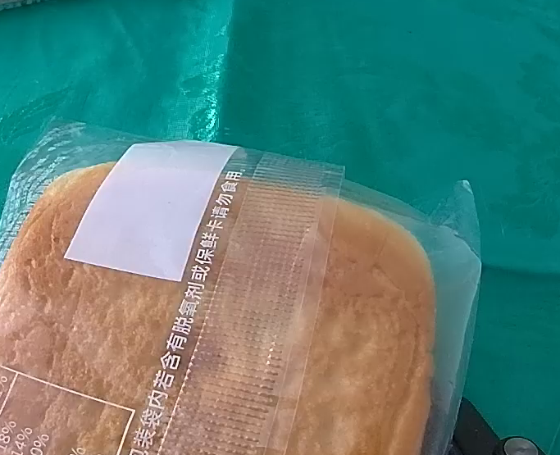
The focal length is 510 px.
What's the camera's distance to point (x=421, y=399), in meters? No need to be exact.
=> 0.07 m
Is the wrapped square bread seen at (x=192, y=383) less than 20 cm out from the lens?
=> yes
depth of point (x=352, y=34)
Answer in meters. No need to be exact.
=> 0.19 m
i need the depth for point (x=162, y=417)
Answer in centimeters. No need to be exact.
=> 7 cm
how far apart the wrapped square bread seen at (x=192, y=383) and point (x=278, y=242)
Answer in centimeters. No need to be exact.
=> 3 cm
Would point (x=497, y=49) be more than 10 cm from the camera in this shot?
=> yes
